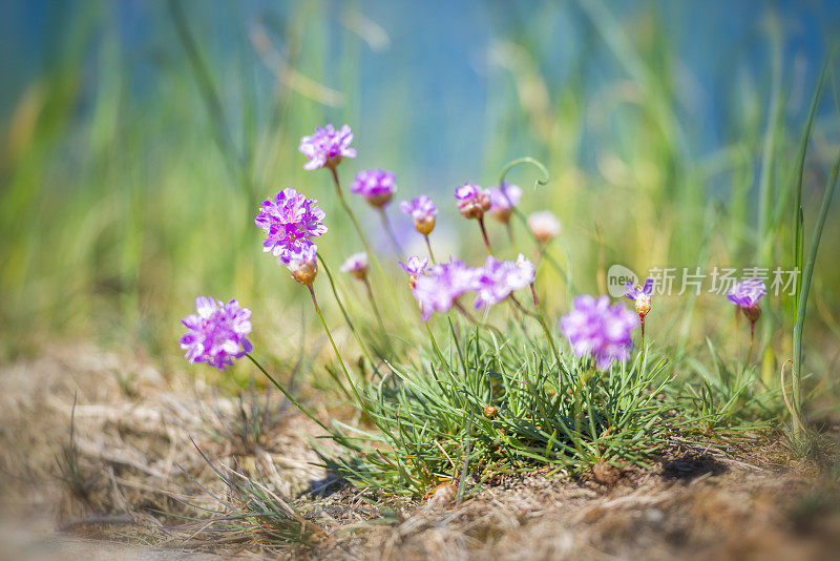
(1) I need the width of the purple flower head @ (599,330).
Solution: About 1.8 cm.
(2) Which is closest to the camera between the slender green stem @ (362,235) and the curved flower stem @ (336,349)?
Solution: The curved flower stem.
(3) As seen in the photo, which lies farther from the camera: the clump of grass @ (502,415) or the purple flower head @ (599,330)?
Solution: That's the clump of grass.
